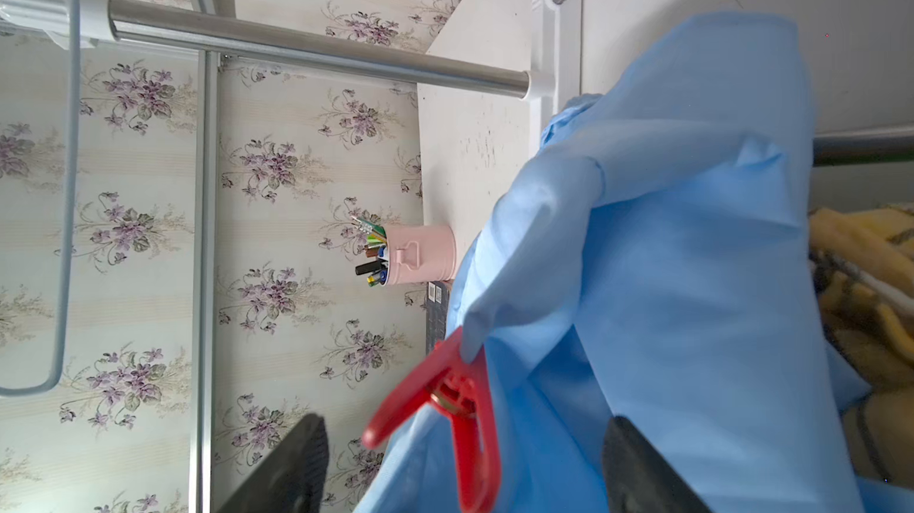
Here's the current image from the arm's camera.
Q: Figure out the distance from the fingertips to the red clothespin at pixel x=465, y=392. No need to be exact.
A: 1 cm
